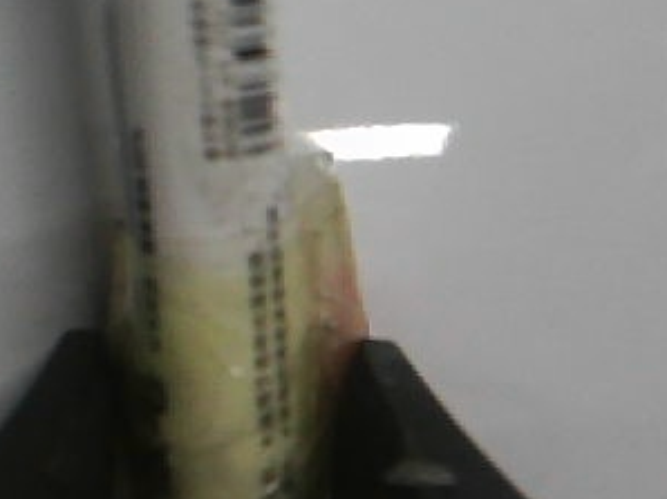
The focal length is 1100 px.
In this photo, of the surface at x=462, y=359 and the surface at x=173, y=16, the more distant one is the surface at x=462, y=359.
The depth of the white marker at x=182, y=41 is 9 cm.
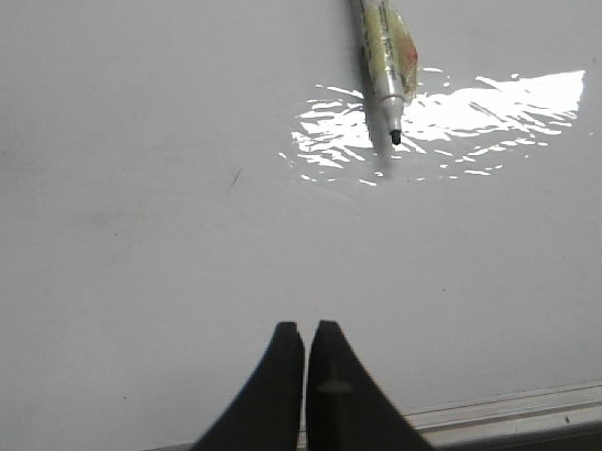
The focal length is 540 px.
The depth of the surface at x=320, y=182 is 28 cm.
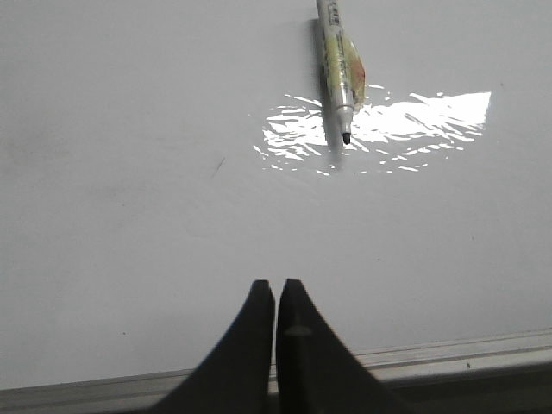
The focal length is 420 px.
The depth of the surface at x=1, y=170 is 28 cm.
